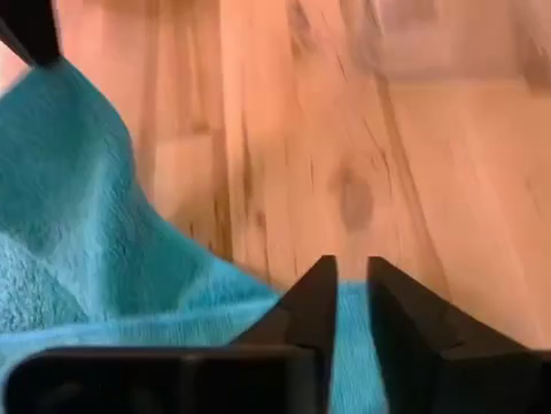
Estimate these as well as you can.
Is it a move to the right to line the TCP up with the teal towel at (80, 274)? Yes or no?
no
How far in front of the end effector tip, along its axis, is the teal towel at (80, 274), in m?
About 0.062 m, forward only.
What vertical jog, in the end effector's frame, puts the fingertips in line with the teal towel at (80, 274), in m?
It's 0.036 m down.
